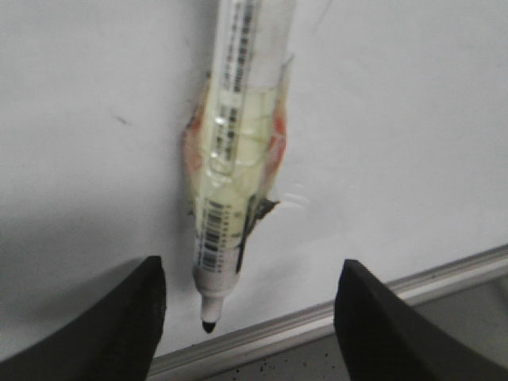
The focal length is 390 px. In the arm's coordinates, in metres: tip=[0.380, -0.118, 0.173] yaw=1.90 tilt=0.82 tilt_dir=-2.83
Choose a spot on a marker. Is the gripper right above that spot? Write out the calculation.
Marker: at (231, 158)
Spot straight below the gripper: (246, 309)
Error right in the image ≈ -0.008 m
Error up in the image ≈ 0.023 m
Image right, in the arm's axes = (cos(yaw), sin(yaw)) = (cos(1.90), sin(1.90)) = (-0.323, 0.946)
Image up, in the arm's axes = (-sin(yaw), cos(yaw)) = (-0.946, -0.323)
Move = error right · image right + error up · image up = -0.008 · (-0.323, 0.946) + 0.023 · (-0.946, -0.323) = (-0.019, -0.015) m
Goal = tip + move = (0.380, -0.118) + (-0.019, -0.015) = (0.361, -0.133) m
Length of the move = √((-0.019)² + (-0.015)²) = 0.024 m
Lined up (within 0.02 m)? 0.024 ≥ 0.02, so no
